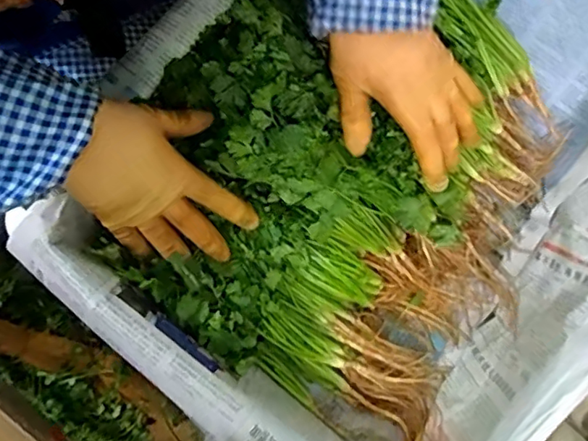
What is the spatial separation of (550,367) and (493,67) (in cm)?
26.1

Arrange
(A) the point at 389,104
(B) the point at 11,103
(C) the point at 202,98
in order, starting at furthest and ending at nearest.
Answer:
1. (C) the point at 202,98
2. (A) the point at 389,104
3. (B) the point at 11,103

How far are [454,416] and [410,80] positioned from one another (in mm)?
298

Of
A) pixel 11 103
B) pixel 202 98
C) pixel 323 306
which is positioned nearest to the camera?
pixel 11 103

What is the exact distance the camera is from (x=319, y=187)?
446mm

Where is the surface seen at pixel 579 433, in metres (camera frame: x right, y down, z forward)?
(0.424, 0.306, 0.834)

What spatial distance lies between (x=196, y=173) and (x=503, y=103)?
0.295 metres

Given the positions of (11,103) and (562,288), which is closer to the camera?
(11,103)

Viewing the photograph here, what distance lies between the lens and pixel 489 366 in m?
0.513

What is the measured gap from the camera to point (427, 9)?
1.206ft

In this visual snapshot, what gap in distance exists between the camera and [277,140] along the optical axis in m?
0.435

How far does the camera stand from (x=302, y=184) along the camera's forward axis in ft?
1.443

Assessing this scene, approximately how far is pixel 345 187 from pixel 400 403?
0.717 feet

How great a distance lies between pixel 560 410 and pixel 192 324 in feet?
0.971

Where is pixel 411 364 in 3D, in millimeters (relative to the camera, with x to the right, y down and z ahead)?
(114, 133, 534)

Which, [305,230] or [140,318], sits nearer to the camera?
[140,318]

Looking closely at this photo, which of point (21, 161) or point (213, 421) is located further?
point (213, 421)

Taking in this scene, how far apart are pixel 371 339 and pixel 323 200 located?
15.1cm

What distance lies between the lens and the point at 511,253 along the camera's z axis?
55.6 centimetres

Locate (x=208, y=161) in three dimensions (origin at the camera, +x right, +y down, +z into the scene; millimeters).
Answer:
(-70, -51, 439)

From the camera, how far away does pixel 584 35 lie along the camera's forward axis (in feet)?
1.618

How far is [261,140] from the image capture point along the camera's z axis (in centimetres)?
43.4

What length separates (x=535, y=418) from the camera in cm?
43.6
